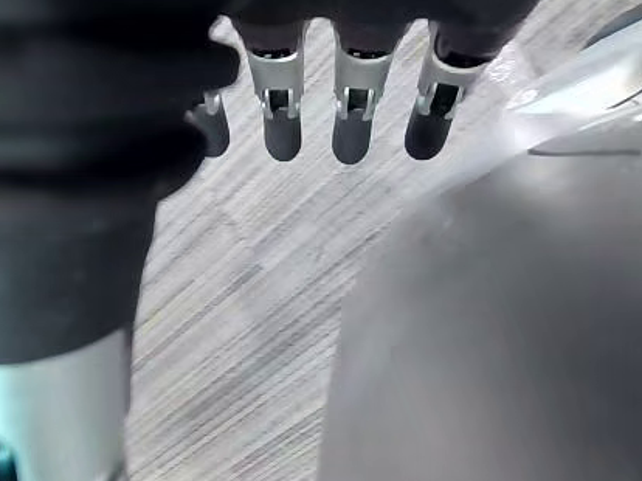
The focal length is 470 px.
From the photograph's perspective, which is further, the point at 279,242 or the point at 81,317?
the point at 279,242

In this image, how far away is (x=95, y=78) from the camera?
1.84 inches

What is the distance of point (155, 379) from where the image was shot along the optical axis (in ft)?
2.43

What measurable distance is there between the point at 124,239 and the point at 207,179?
64.2cm

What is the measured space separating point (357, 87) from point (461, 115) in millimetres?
455

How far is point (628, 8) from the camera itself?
0.51 m

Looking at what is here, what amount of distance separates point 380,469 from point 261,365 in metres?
0.59

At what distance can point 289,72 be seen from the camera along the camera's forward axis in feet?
0.47

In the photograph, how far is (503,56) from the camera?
549 millimetres

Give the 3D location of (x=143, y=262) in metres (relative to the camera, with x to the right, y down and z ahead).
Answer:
(-0.027, 0.003, 0.068)

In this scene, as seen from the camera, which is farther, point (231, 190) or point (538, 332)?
point (231, 190)

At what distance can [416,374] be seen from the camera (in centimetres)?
12.1

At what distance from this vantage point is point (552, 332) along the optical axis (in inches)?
4.07

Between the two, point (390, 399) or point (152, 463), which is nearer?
point (390, 399)

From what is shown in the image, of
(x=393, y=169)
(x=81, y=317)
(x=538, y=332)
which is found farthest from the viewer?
(x=393, y=169)

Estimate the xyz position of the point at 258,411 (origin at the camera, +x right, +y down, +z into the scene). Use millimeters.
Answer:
(-93, 252, 682)

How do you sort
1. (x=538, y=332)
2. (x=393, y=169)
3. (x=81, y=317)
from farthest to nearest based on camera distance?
(x=393, y=169)
(x=538, y=332)
(x=81, y=317)

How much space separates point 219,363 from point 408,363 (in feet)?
2.03

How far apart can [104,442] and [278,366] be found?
617mm

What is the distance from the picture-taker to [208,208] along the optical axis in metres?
0.68

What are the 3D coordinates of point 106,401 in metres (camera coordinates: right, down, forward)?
(-0.032, 0.024, 0.067)

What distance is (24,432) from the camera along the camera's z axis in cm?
6.0

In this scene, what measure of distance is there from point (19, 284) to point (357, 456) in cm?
9.2
